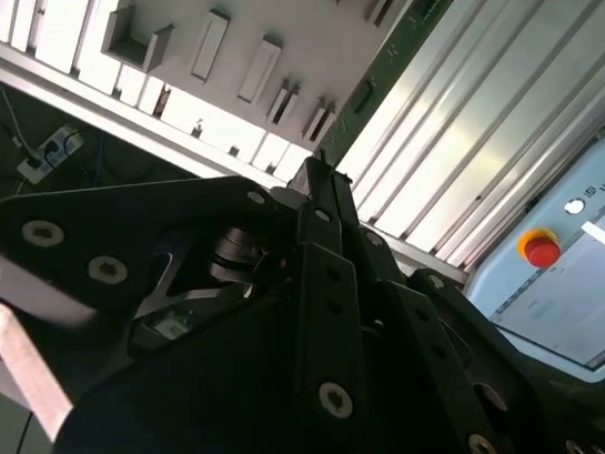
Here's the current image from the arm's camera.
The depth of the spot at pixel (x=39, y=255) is 69 millimeters.
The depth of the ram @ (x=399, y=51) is 154 millimeters.
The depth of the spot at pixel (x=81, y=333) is 70 millimeters.
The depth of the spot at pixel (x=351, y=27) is 353 millimeters.
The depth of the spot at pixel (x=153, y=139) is 419 millimeters.
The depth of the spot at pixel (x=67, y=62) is 380 millimeters.
